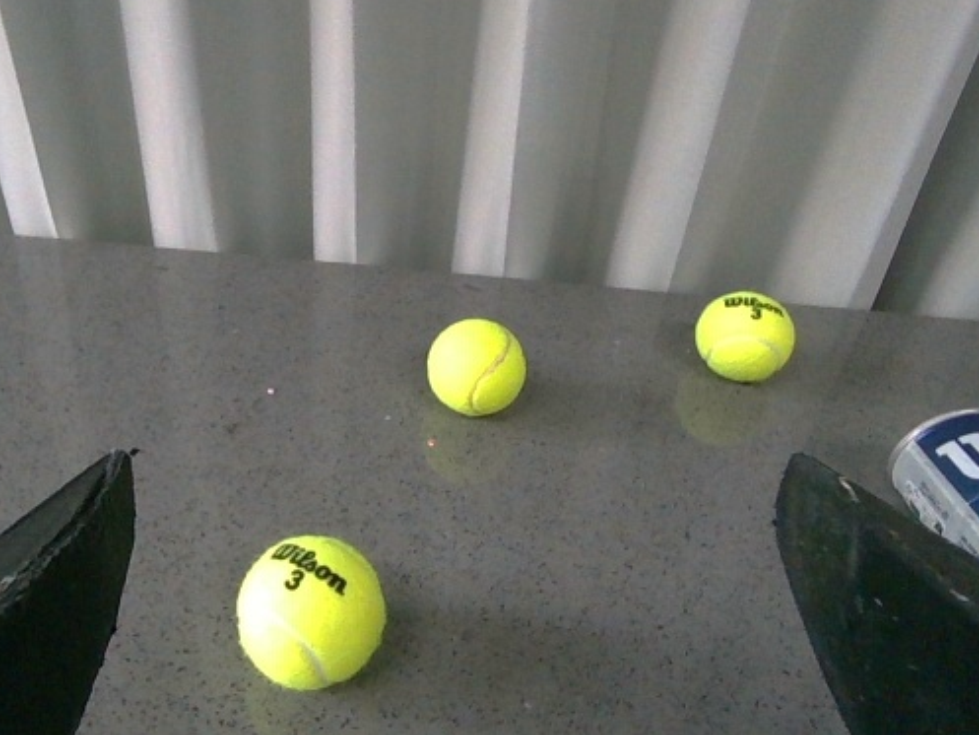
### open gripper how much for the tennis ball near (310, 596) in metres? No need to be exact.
0.07 m.

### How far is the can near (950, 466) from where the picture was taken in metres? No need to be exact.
0.37 m.

